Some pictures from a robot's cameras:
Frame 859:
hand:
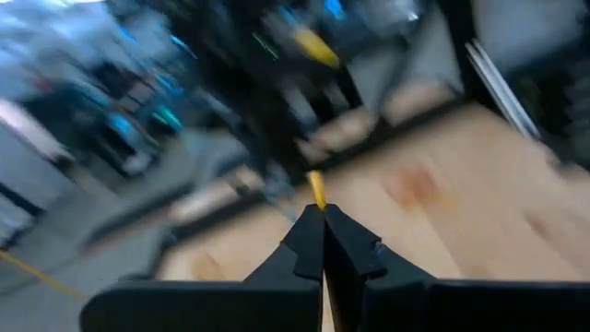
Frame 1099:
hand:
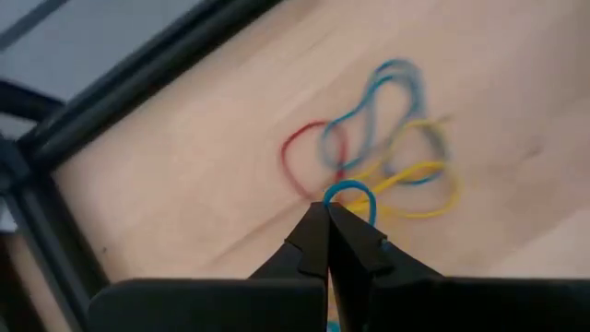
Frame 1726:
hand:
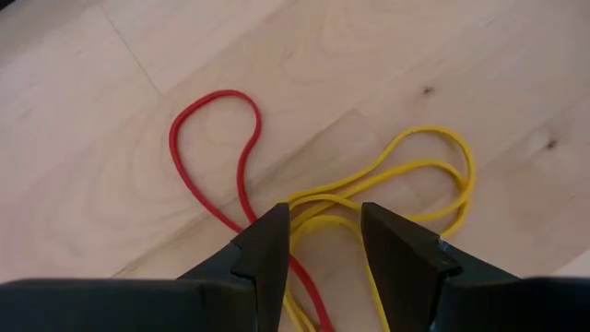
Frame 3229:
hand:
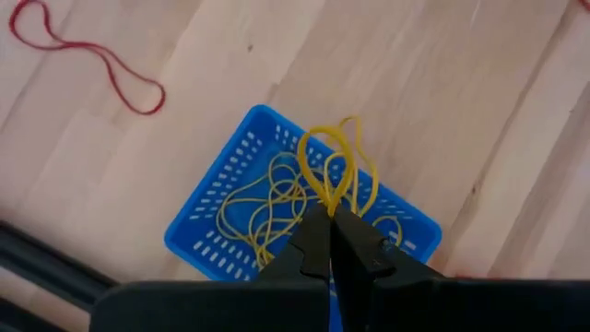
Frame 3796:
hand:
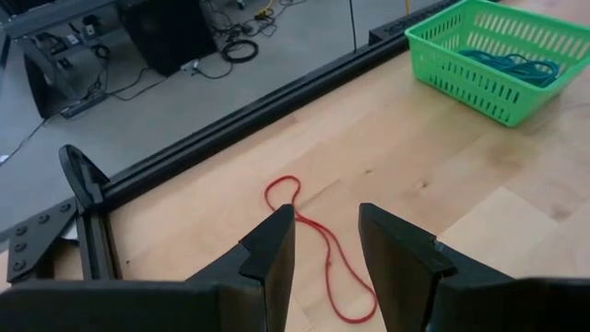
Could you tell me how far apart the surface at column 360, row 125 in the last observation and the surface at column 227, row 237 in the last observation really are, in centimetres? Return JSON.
{"value_cm": 17.9}
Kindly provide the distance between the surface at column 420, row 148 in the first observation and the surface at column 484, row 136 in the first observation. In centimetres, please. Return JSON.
{"value_cm": 9.8}
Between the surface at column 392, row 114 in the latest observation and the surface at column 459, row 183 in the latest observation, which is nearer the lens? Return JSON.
{"value": "surface at column 459, row 183 in the latest observation"}
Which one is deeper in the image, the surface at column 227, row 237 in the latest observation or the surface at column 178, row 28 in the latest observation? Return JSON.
{"value": "surface at column 178, row 28 in the latest observation"}
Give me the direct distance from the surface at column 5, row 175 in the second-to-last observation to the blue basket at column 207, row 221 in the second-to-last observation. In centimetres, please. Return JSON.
{"value_cm": 17.5}
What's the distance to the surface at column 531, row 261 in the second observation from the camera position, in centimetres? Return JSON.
{"value_cm": 16.5}
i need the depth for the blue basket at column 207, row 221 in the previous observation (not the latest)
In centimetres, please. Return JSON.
{"value_cm": 23.3}
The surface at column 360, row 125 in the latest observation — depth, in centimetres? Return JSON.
{"value_cm": 32.4}
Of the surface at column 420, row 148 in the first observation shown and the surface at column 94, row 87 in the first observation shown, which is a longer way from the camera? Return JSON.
{"value": "surface at column 94, row 87 in the first observation shown"}
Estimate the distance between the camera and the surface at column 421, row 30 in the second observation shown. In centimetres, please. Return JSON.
{"value_cm": 18.3}
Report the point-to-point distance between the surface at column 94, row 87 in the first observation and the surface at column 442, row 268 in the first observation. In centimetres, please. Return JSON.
{"value_cm": 467.5}
